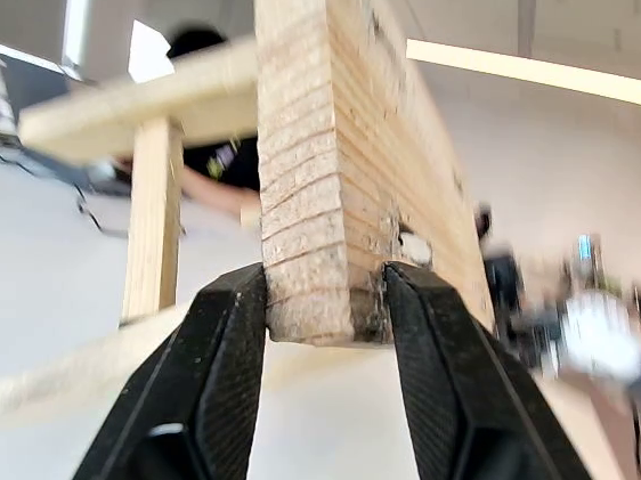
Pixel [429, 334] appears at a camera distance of 6 cm.
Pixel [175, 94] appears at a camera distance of 16 cm.
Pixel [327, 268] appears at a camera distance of 9 cm.
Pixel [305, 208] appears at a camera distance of 10 cm.
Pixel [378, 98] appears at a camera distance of 14 cm.
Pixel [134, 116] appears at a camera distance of 18 cm.
